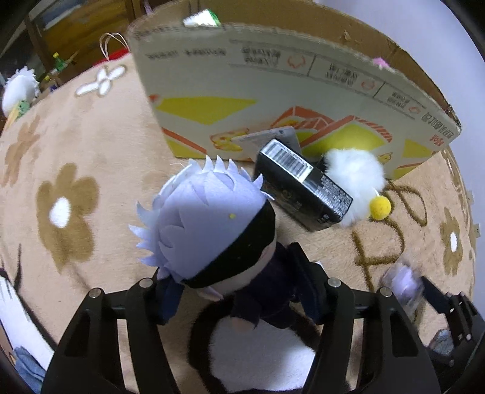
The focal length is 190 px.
### If the image were rotated 90 degrees clockwise, would the barcode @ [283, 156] be above or below the white fluffy plush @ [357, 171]?
above

### To set a sponge in the opposite half of the image from the white fluffy plush, should the robot put it in the right or left half?
left

### Would 'it's to the left of the plush doll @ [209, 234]' be a correct hint for locating the barcode in this photo?
no

